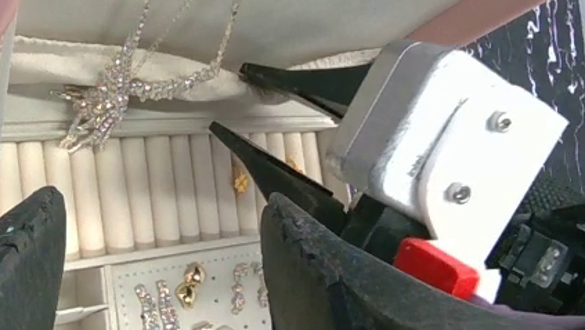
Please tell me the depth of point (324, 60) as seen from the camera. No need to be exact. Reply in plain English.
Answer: 31 cm, roughly.
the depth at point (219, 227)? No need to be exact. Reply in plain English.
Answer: Depth: 33 cm.
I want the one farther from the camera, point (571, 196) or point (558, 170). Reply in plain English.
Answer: I'd go with point (558, 170).
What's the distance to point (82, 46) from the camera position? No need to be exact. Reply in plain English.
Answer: It's about 23 cm away.
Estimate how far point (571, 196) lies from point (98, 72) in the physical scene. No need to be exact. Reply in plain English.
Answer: I get 19 cm.
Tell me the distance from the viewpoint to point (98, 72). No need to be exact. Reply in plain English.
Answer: About 24 cm.
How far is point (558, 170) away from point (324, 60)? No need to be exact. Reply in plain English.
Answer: That's roughly 49 cm.
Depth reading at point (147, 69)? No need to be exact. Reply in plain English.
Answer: Roughly 26 cm from the viewpoint.
